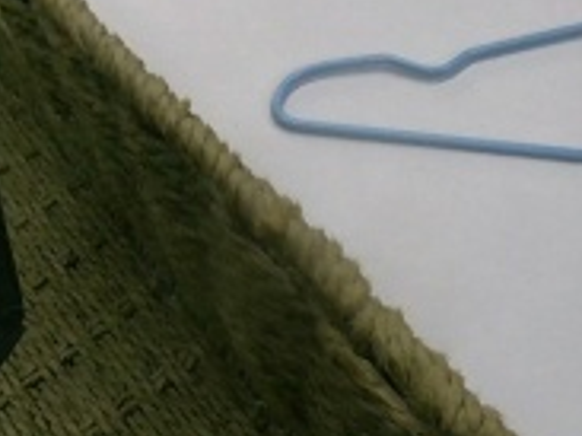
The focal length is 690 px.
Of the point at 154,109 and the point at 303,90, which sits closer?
the point at 154,109

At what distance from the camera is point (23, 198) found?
24.2 centimetres

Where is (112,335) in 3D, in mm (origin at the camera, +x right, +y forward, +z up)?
(-55, 214, -37)

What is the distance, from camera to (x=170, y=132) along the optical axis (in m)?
0.109

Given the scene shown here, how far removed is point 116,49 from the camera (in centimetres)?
11.8

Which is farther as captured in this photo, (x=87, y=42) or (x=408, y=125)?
(x=408, y=125)

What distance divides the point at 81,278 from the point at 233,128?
8.1 centimetres

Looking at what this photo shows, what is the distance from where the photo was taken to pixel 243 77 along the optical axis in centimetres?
28.0

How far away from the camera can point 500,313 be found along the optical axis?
224 millimetres

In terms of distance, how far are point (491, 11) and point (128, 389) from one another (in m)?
0.225

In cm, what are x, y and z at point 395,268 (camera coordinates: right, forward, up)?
(3.6, 23.3, -1.7)

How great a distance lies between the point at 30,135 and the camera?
0.845 ft

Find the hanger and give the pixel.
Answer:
[529, 147]

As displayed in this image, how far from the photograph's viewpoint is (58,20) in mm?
127

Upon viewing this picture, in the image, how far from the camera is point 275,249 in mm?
99

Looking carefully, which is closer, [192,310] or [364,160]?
[192,310]

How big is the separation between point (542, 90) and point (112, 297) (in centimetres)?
18.8

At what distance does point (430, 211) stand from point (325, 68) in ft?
0.257
